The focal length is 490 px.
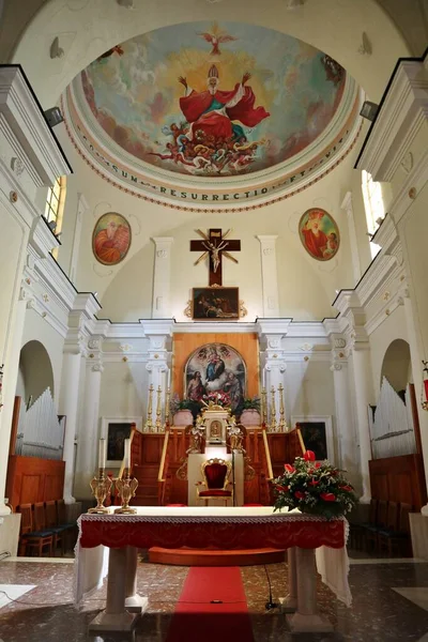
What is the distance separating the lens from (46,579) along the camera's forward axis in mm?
6398

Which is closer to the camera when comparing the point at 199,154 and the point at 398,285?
the point at 398,285

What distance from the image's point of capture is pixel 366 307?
41.0ft

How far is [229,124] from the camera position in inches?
583

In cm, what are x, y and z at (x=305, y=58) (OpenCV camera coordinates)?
(239, -688, 1273)

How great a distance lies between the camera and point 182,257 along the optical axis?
16.3 m

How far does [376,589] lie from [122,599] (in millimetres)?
3077

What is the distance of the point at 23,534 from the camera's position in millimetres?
8773

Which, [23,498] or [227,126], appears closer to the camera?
[23,498]

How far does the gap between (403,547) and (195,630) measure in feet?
19.0

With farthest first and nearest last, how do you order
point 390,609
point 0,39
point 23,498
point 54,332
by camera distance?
point 54,332, point 23,498, point 0,39, point 390,609

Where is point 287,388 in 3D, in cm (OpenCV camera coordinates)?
(222, 206, 1473)

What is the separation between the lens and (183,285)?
1603cm

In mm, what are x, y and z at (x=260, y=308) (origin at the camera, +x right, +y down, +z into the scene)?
(1500, -397, 15672)

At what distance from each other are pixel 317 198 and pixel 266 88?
11.4 feet

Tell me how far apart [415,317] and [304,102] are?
9.26m

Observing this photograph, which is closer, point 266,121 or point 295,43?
point 295,43

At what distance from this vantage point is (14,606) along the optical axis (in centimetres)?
509

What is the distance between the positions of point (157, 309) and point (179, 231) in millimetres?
2882

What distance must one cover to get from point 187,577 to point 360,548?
4628mm

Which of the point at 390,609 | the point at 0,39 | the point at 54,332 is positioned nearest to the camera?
the point at 390,609

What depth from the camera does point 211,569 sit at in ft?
23.4

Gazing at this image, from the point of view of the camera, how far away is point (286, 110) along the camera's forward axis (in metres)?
14.2
